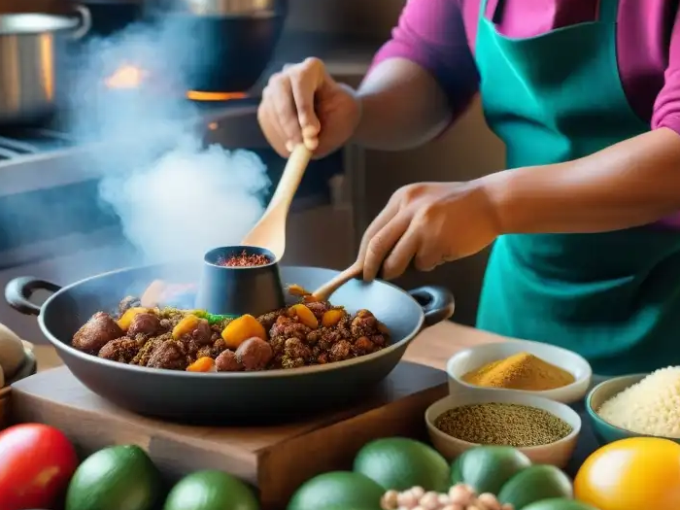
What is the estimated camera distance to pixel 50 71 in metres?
2.54

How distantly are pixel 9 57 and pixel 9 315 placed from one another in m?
0.51

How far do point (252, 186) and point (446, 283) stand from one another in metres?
0.63

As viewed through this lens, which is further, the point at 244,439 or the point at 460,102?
the point at 460,102

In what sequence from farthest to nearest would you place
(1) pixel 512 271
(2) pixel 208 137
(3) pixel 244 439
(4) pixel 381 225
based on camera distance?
(2) pixel 208 137 > (1) pixel 512 271 > (4) pixel 381 225 > (3) pixel 244 439

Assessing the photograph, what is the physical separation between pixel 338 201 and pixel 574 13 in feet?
3.96

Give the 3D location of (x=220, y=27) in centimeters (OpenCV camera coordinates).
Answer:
(-25, -47, 264)

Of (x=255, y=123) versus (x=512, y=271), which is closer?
(x=512, y=271)

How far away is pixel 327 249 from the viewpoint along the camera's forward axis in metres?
2.87

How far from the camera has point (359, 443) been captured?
4.18ft

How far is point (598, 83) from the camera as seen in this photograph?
1.74 m

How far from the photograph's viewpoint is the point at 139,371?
119 cm

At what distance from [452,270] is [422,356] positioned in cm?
131

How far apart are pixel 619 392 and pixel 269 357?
1.33 feet

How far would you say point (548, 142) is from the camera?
6.13 ft

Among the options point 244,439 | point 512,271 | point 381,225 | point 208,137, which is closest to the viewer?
point 244,439

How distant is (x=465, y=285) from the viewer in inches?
120

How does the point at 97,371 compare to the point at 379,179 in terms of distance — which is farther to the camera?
the point at 379,179

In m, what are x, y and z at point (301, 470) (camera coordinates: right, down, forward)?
(-0.04, 0.21, 1.21)

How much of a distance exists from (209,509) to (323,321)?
33 centimetres

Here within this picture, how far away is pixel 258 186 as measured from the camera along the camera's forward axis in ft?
8.85

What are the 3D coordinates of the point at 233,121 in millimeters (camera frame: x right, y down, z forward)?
(-224, -281, 2686)

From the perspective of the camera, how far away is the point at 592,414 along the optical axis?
131 centimetres
